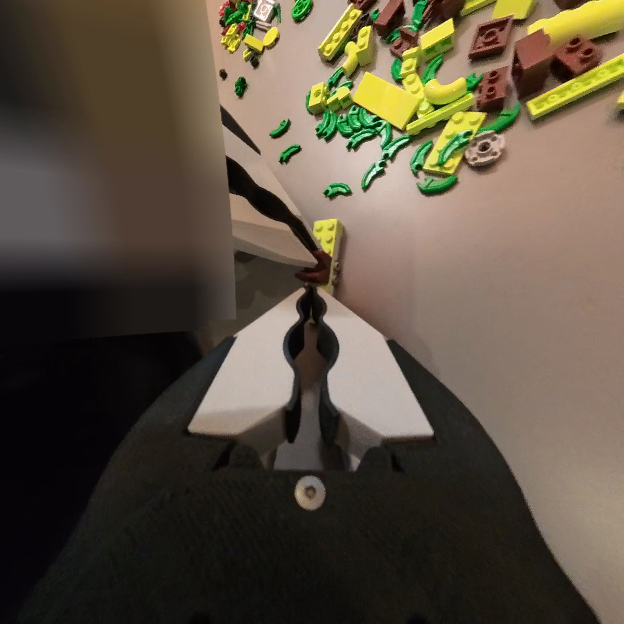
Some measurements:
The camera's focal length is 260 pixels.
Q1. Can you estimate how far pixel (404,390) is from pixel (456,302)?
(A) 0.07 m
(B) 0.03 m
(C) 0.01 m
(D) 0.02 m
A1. A

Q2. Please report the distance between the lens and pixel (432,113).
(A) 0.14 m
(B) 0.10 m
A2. A

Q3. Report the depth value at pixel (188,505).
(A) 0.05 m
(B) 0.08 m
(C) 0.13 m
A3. A

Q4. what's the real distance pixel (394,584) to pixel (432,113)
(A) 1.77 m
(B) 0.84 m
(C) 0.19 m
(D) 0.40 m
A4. C

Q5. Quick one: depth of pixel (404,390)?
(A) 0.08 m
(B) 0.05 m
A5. A

